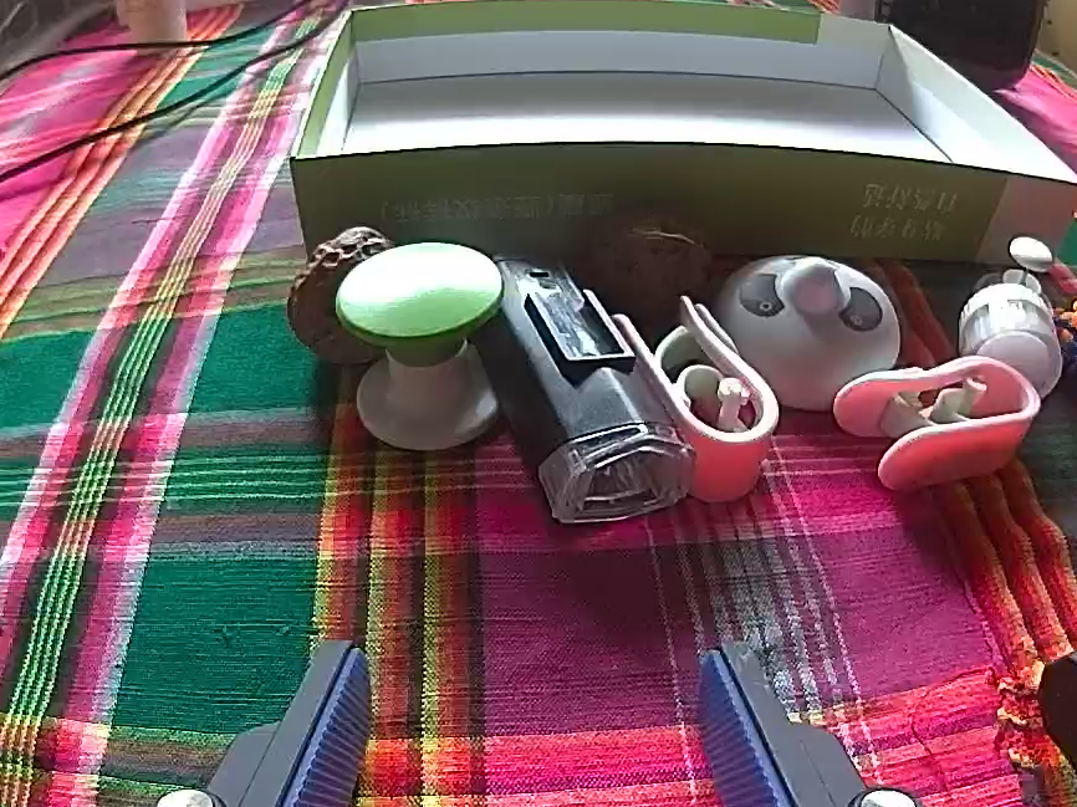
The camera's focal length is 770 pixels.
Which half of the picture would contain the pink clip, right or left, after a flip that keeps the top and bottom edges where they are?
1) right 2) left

2)

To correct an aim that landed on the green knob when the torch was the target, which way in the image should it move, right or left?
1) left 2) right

2)

